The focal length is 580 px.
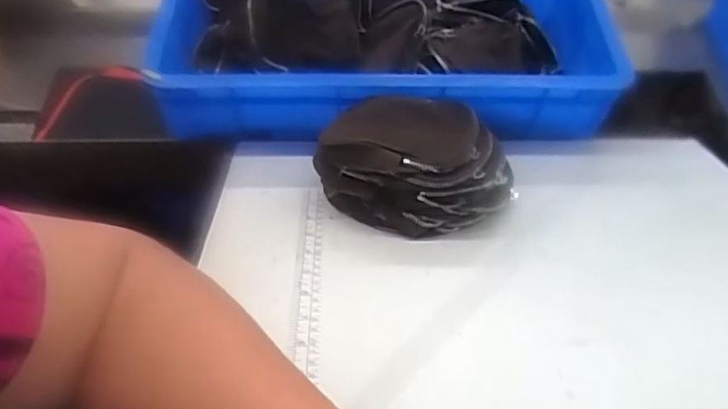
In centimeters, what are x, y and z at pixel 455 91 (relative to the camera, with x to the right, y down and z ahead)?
(9.8, -12.2, 60.9)

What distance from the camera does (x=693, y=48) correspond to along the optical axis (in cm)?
96.8

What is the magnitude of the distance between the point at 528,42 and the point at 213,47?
40.6 cm

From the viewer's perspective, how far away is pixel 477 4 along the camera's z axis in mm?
708

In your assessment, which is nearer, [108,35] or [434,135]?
[434,135]

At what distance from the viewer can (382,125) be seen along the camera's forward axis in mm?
546

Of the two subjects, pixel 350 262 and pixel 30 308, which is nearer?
pixel 30 308

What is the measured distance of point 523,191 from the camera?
1.911 feet

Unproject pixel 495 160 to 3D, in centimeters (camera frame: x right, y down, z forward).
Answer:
(11.8, -4.0, 51.3)

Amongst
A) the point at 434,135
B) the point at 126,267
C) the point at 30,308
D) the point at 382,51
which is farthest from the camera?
the point at 382,51

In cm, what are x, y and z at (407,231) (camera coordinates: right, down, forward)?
(3.8, 2.2, 49.4)

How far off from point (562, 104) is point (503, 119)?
66mm

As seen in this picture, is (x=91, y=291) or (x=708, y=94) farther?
(x=708, y=94)

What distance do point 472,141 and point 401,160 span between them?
7.8 centimetres

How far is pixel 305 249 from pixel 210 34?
1.283ft

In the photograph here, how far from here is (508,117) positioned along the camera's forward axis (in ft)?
2.132

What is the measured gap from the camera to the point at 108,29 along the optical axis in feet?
3.209

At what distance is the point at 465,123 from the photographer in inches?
20.91

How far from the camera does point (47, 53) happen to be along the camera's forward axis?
99.0cm

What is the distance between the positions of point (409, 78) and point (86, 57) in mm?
662

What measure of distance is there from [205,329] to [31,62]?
0.915 m

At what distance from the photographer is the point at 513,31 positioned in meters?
0.707

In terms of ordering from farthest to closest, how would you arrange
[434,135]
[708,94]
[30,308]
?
[708,94]
[434,135]
[30,308]
